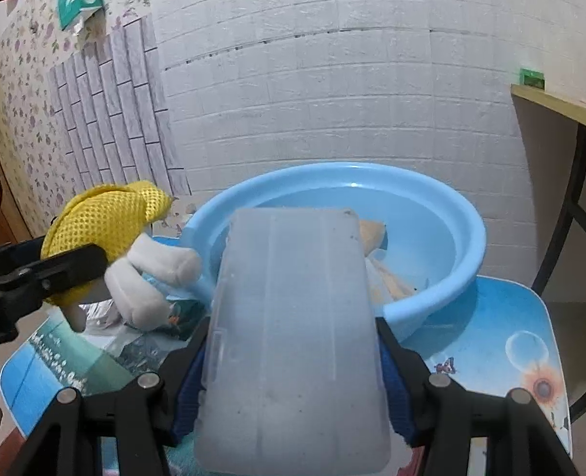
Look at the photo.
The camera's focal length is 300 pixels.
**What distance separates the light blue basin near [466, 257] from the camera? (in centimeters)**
16.9 cm.

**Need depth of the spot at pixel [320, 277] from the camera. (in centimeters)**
11.7 cm from the camera.

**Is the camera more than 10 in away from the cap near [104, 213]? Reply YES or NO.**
NO

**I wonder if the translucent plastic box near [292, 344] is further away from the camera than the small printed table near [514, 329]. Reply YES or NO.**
NO

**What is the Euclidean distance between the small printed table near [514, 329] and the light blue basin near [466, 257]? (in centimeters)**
Approximately 12.8 cm.

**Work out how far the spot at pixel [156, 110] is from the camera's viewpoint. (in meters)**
Around 0.748 m.

